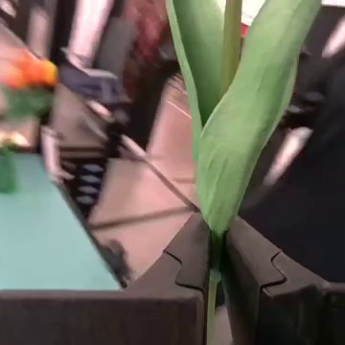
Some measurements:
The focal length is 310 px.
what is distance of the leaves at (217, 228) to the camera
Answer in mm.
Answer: Depth: 91 millimeters.
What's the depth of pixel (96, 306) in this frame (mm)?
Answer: Maybe 35 millimeters.
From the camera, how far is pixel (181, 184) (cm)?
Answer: 290.3 centimeters.
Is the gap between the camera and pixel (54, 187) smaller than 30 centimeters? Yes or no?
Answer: No.
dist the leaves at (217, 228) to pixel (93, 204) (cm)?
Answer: approx 105.9 centimeters
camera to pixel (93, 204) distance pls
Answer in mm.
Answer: It's about 1105 millimeters away.
